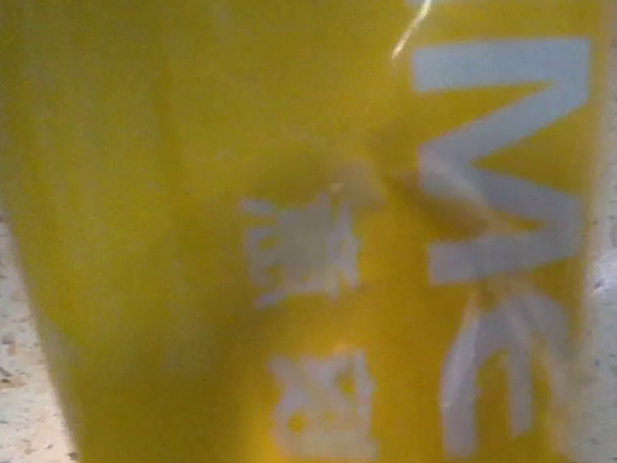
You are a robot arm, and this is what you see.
From the camera, how far is the spot at 495,211? In inches, please.
Answer:
2.8 in
I'm checking: the spot at 299,16 further than 2 in from the camera? Answer yes or no.
Answer:
yes
If I'm looking through this camera, how far away is the spot at 312,283? In inches, please.
Answer:
2.5 in
